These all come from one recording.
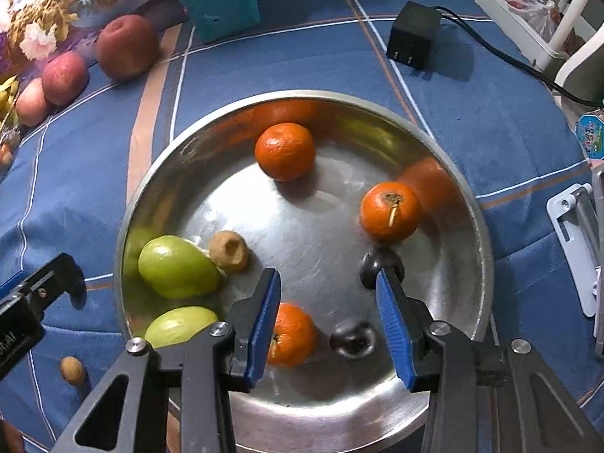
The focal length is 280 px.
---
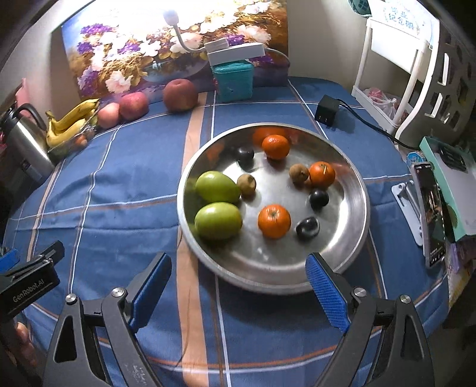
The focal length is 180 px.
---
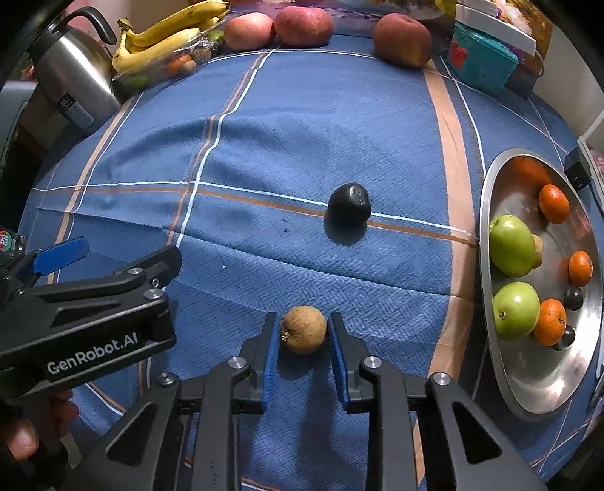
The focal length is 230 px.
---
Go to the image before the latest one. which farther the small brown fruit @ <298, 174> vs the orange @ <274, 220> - the small brown fruit
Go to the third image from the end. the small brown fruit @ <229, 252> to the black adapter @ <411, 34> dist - 22.1 cm
